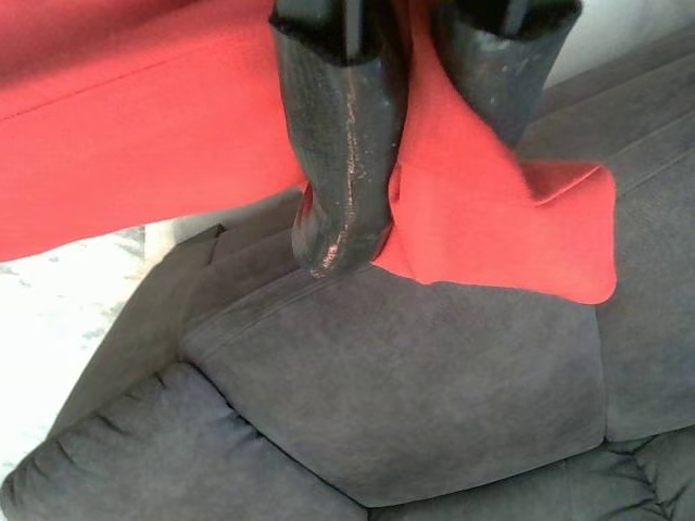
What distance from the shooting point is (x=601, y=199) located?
0.069m

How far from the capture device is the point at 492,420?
0.589 metres

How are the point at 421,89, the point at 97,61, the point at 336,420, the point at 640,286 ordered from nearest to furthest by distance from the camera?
the point at 421,89 → the point at 97,61 → the point at 640,286 → the point at 336,420

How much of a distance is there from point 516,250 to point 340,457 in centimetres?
63.5

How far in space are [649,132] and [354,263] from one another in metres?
0.517

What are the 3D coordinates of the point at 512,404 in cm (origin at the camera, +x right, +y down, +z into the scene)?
(21.7, 18.9, 57.2)

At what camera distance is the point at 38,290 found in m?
0.976

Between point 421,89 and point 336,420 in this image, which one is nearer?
point 421,89

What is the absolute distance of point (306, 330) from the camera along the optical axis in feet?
1.704

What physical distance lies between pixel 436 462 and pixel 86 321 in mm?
892

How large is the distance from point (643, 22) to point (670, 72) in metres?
0.302

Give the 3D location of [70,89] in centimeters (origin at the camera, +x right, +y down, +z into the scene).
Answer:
(-5.4, -3.4, 8.2)

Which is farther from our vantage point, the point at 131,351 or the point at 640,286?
the point at 131,351

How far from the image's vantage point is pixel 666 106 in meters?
0.466

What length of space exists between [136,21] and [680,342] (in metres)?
0.648

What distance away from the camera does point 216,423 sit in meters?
0.537

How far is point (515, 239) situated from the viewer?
64mm

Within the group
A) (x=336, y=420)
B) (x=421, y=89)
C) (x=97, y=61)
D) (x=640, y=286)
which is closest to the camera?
(x=421, y=89)

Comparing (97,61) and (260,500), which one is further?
(260,500)

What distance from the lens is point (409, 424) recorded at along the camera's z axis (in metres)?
0.579

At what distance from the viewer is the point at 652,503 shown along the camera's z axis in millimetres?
690

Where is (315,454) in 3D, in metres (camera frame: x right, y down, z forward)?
(-0.052, 0.282, 0.631)

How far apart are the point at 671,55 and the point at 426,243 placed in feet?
2.210
